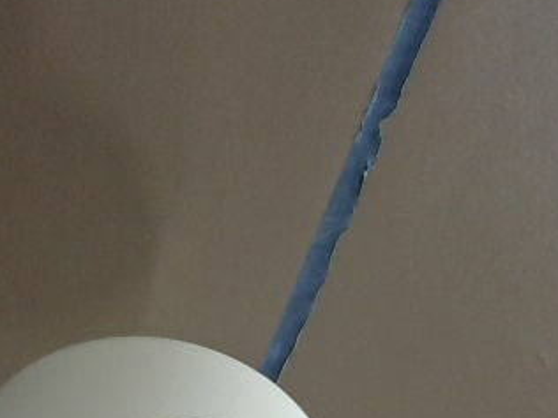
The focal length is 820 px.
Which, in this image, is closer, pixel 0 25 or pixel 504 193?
pixel 0 25

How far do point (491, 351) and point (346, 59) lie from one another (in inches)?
4.61

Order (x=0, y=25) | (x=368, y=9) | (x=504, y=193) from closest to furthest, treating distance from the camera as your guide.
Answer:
1. (x=0, y=25)
2. (x=368, y=9)
3. (x=504, y=193)

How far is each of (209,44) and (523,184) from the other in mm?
114

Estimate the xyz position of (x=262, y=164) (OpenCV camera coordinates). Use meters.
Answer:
(-0.005, -0.013, 0.248)

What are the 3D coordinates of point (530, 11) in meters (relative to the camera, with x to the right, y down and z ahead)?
(0.077, -0.060, 0.259)

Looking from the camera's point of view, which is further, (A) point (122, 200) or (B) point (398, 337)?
(B) point (398, 337)

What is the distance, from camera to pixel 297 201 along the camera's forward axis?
0.832 ft

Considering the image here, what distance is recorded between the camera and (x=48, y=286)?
239mm

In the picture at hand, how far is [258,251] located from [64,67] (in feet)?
0.256

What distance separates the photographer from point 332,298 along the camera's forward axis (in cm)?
26.6

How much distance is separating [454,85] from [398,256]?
56 millimetres

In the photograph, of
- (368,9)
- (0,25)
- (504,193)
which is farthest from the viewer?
(504,193)

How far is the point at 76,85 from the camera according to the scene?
227 millimetres

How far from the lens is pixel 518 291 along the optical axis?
28.5 cm

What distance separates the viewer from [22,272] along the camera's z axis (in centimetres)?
23.5

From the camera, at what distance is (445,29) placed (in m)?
0.253

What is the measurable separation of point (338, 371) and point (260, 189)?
0.070m

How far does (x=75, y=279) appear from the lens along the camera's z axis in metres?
0.240

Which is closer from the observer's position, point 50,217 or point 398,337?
point 50,217

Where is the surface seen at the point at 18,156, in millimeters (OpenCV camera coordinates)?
(-72, -14, 228)

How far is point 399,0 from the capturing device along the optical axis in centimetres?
24.7
